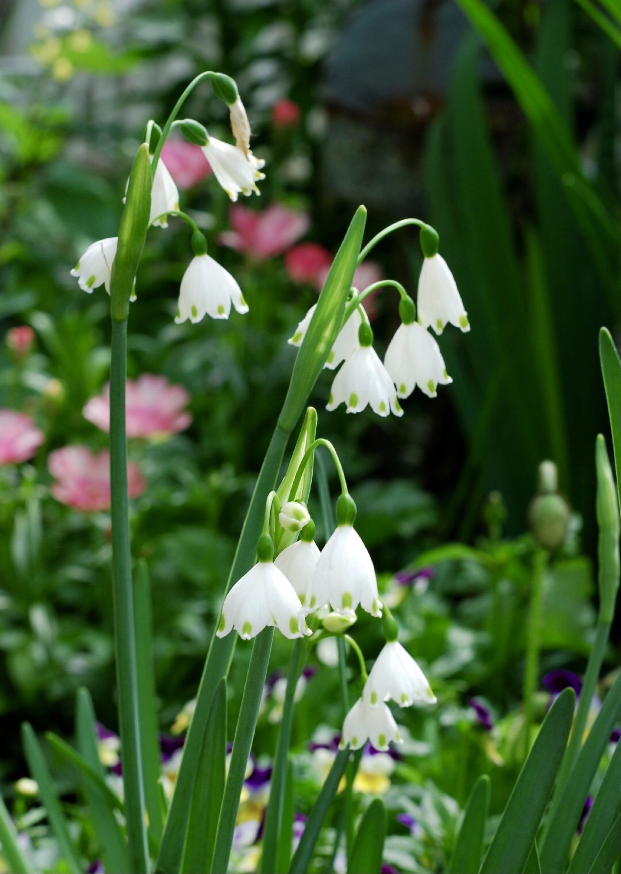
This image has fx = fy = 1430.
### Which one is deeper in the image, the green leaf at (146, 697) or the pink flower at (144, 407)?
the pink flower

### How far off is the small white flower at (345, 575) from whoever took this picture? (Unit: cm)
approx. 29.9 centimeters

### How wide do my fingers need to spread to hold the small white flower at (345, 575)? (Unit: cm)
approx. 1.9 centimeters

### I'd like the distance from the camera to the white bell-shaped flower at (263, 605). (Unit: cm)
approx. 30.0 centimeters

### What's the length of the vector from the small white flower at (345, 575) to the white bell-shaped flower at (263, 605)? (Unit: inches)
approx. 0.7 inches

